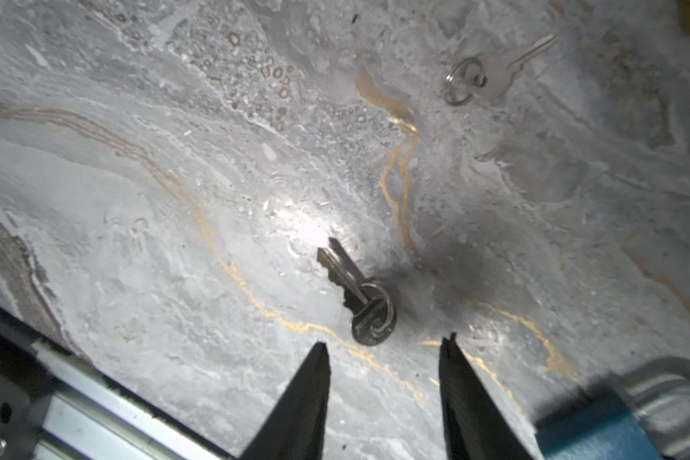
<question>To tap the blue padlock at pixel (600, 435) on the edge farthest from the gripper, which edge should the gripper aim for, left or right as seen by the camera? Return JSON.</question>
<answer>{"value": "right"}</answer>
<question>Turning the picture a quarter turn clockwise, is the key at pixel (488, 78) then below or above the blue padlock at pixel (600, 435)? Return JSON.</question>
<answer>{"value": "above"}</answer>
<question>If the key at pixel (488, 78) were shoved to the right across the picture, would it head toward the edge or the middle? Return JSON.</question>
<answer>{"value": "the edge"}</answer>
